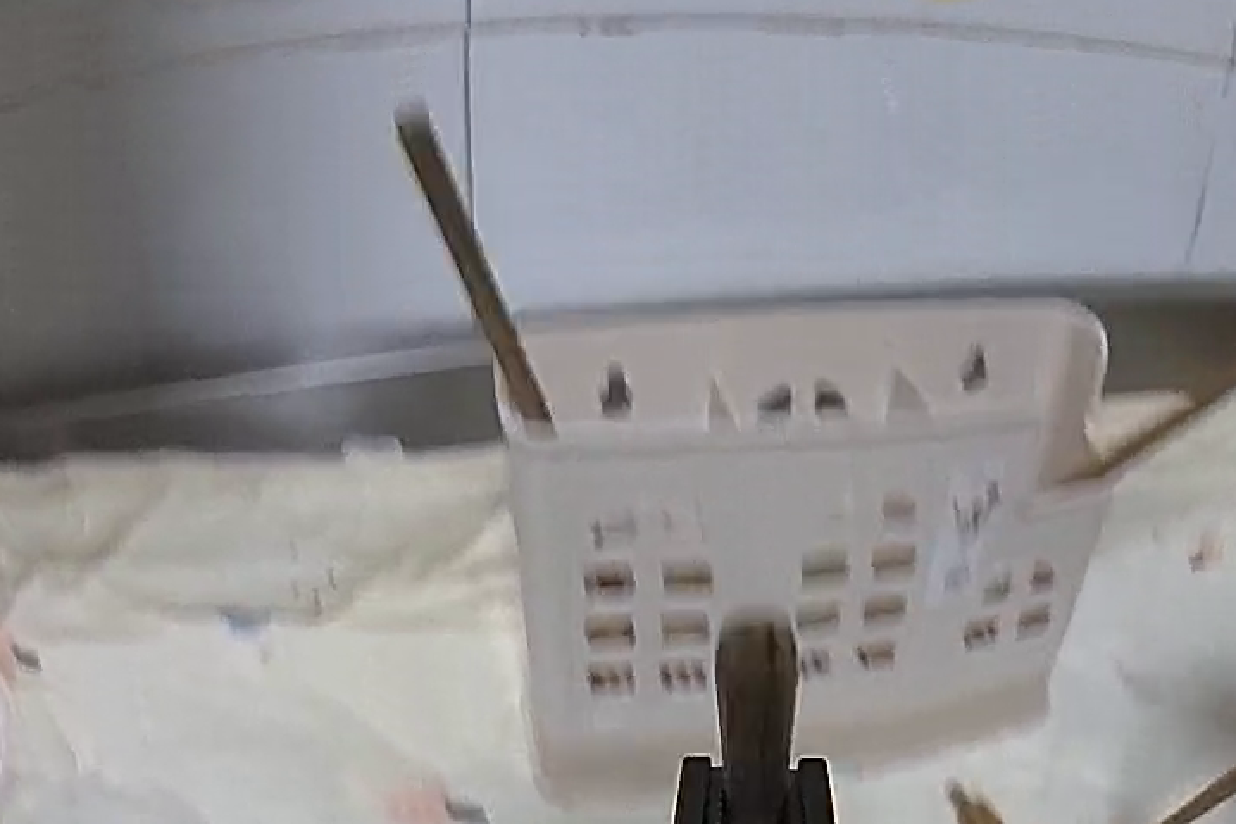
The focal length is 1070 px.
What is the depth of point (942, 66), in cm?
38.0
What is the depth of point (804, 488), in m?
0.28
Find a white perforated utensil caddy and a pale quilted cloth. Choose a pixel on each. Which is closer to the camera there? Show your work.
White perforated utensil caddy: at (855, 471), depth: about 28.4 cm
Pale quilted cloth: at (262, 821), depth: about 31.3 cm
Depths: 28.4 < 31.3
Closer: white perforated utensil caddy
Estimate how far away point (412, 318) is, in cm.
37.1
